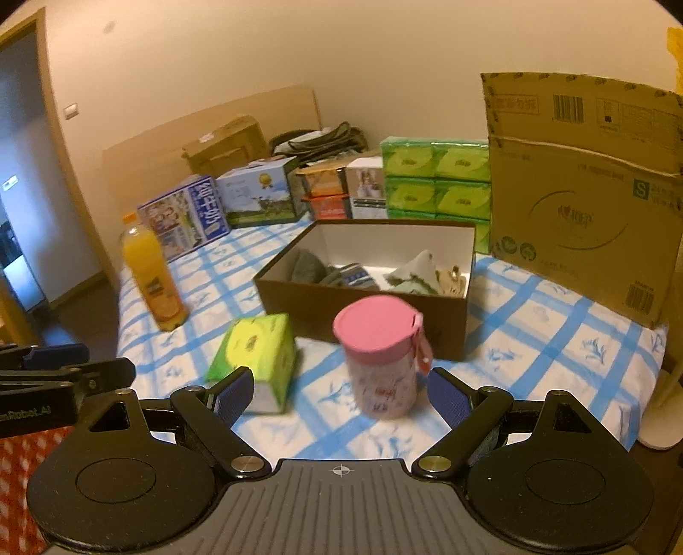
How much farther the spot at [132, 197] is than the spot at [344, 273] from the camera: 29.9 inches.
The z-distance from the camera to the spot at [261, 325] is 18.4 inches.
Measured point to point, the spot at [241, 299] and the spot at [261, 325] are 10.2 inches apart.
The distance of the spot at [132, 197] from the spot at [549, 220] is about 72.7 inches.
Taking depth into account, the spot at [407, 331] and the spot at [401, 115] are 53.2 inches apart.
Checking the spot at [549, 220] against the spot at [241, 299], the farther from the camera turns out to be the spot at [241, 299].
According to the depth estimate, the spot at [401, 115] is 52.3 inches from the camera.
